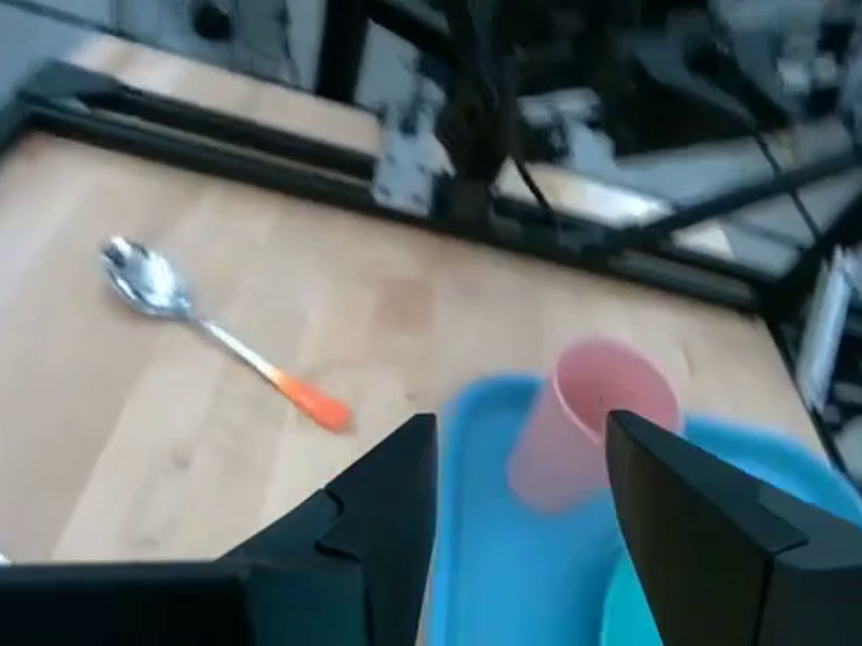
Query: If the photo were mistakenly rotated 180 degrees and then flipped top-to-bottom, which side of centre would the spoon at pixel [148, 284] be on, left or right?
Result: right
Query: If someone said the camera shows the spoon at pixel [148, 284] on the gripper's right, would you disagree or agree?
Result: disagree
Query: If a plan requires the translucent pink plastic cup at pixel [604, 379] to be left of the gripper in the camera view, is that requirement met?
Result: no
